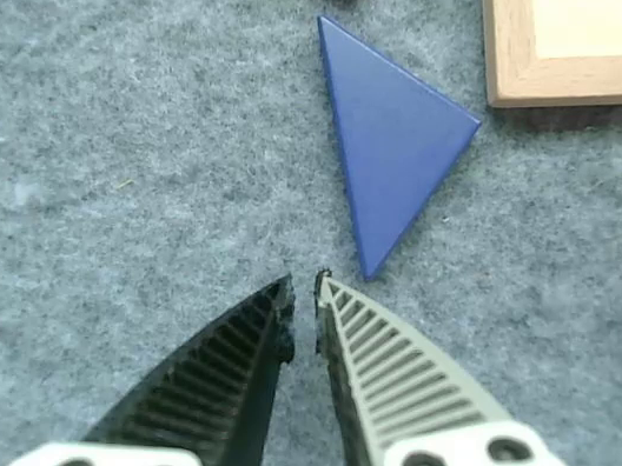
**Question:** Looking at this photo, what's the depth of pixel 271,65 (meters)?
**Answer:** 0.136 m from the camera.

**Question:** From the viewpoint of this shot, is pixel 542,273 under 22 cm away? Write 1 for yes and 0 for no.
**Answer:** 1

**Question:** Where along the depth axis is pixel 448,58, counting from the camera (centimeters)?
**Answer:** I'd say 13.3 cm.

